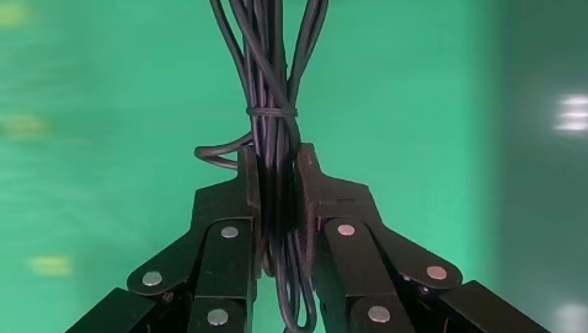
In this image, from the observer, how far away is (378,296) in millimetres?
95

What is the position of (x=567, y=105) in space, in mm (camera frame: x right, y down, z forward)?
(201, -46, 416)

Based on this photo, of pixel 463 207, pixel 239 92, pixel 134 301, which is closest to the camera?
pixel 134 301

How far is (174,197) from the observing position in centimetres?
32.5

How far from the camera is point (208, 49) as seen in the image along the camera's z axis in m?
0.322

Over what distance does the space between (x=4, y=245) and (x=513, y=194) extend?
0.350m

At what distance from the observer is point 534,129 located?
41.4 cm

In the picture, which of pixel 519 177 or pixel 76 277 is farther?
pixel 519 177

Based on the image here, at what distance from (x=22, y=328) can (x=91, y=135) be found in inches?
4.60

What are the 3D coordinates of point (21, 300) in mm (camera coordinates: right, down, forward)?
(-154, 76, 290)

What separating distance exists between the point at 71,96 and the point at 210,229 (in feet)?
0.690

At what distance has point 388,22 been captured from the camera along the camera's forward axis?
374mm

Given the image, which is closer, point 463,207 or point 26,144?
point 26,144

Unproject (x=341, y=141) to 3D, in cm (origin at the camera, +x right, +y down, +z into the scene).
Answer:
(3.2, -1.7, 37.9)

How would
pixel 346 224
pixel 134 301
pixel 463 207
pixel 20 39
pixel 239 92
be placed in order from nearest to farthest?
pixel 134 301 → pixel 346 224 → pixel 20 39 → pixel 239 92 → pixel 463 207

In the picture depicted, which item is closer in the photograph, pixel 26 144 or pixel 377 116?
pixel 26 144

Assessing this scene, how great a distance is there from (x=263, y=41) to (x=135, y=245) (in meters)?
0.215

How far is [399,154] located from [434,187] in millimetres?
39

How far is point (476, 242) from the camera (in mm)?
423

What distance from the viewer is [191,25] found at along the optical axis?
1.032 feet

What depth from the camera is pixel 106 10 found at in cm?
29.0

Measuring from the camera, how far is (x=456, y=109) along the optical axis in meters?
0.397

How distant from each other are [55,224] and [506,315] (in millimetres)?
262
